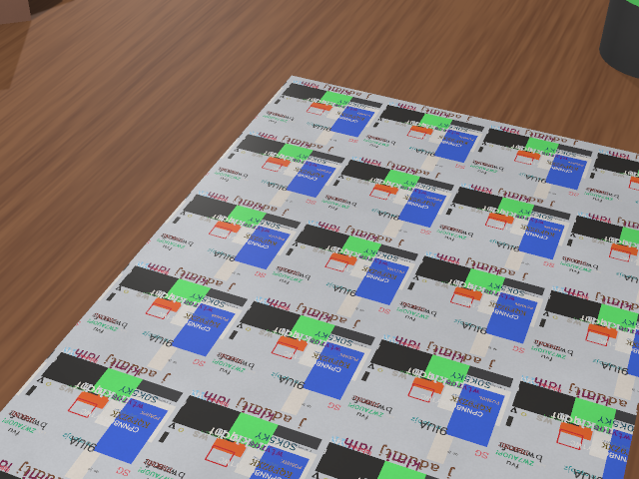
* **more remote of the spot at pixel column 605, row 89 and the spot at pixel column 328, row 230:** The spot at pixel column 605, row 89
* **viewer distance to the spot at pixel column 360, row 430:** 35 cm
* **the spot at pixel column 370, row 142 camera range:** 49 cm
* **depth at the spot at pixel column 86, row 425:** 35 cm
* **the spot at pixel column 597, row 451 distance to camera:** 34 cm
